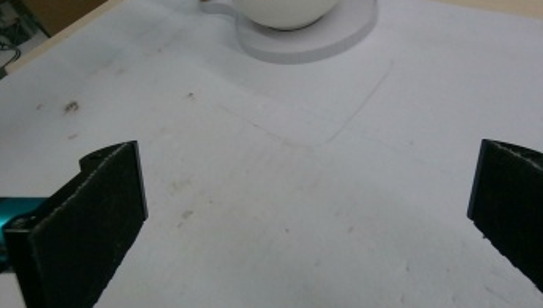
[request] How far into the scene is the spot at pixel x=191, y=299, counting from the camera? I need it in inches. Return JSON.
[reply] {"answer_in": 9.3}
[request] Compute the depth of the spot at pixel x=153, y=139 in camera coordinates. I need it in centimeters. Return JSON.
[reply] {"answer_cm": 33.8}
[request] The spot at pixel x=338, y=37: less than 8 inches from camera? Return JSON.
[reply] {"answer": false}
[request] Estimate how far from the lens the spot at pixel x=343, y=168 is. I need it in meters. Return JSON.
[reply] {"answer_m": 0.270}
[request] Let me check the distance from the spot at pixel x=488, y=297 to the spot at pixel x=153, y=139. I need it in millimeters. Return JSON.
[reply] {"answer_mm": 294}
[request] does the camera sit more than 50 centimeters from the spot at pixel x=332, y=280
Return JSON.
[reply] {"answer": false}
